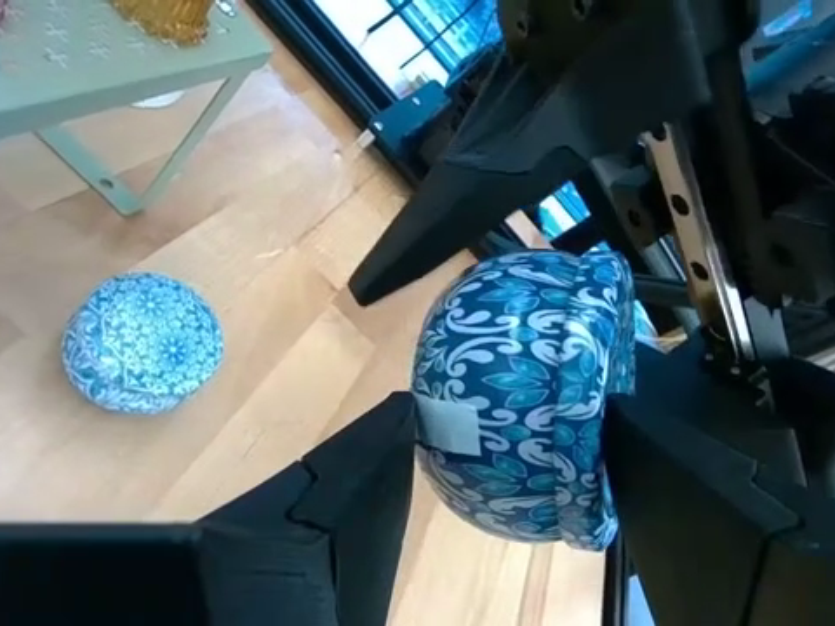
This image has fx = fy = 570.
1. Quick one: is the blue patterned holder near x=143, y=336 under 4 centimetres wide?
Nope.
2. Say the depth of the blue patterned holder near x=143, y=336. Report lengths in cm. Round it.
24 centimetres.
